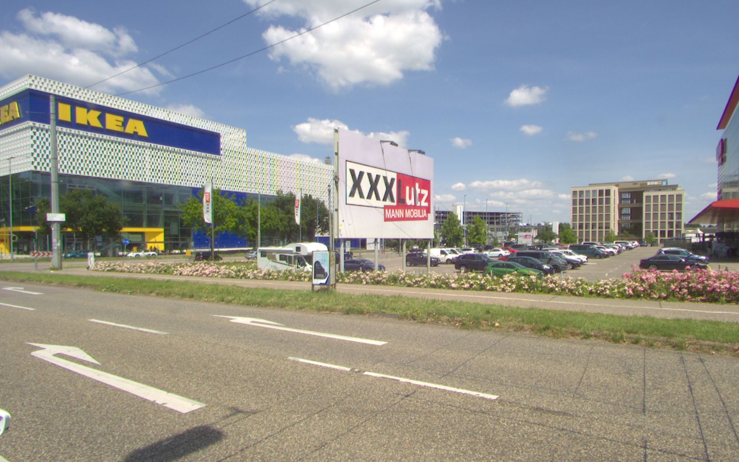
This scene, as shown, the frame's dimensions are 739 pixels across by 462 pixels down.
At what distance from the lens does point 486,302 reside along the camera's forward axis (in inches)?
407

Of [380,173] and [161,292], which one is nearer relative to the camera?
[161,292]

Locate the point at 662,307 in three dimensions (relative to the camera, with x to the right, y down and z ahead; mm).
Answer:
(6683, 1675, 9402)

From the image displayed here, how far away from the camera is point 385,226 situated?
19679 mm

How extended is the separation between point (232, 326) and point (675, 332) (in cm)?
777

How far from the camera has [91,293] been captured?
14.9m

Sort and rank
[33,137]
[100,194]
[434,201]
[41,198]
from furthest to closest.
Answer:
[33,137] > [100,194] > [41,198] > [434,201]

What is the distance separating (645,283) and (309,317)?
8.96 meters

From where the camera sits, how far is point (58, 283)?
62.4ft

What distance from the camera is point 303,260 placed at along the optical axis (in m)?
35.6

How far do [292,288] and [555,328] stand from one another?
8670mm

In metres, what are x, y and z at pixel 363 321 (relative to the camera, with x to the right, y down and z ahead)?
(-0.11, 1.80, 8.82)

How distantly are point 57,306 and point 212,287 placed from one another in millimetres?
4025

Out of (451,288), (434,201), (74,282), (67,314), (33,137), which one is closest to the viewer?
(67,314)

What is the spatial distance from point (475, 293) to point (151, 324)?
325 inches

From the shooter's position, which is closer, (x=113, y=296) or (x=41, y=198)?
(x=113, y=296)

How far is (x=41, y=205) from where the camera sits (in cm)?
7136

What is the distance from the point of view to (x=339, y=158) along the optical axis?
677 inches

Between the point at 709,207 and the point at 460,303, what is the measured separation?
51347 mm

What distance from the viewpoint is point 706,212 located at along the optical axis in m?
53.6

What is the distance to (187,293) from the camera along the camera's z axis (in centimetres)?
1349

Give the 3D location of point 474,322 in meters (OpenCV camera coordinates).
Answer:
(2.02, 1.69, 8.06)

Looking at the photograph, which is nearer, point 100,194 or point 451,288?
point 451,288
